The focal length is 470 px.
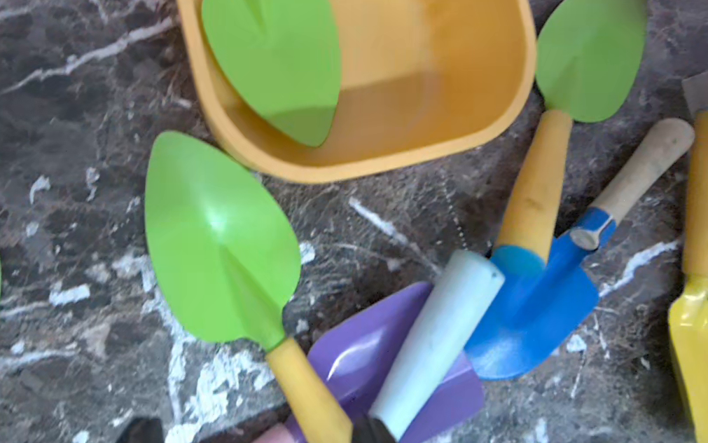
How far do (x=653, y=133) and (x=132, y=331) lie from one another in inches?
13.33

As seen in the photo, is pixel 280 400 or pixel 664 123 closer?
pixel 280 400

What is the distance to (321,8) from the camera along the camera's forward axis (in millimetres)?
254

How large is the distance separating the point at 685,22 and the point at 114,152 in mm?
405

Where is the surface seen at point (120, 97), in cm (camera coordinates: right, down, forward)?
(-12.1, -6.0, 21.9)

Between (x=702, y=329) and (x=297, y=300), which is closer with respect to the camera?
(x=297, y=300)

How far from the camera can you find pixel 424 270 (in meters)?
0.289

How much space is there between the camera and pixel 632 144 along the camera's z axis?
0.359 m

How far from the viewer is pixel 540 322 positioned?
307mm

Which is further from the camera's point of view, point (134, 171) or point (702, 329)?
point (702, 329)

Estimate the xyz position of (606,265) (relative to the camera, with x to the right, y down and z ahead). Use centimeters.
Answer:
(15.4, 2.3, 34.4)

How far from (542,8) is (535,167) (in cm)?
11.1

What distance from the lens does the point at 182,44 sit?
233mm

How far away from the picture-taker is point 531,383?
315 millimetres

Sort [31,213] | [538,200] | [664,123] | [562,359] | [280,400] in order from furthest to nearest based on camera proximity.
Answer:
[664,123] → [562,359] → [538,200] → [280,400] → [31,213]

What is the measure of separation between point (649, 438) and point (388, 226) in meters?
0.211

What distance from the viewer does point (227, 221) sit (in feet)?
0.770

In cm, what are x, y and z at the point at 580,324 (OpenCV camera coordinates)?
(13.3, 5.7, 33.3)

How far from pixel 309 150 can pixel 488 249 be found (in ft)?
0.426

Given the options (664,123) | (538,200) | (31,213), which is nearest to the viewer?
(31,213)

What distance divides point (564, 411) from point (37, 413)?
29.3 centimetres

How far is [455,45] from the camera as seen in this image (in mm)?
274

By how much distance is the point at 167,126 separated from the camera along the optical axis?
0.229m
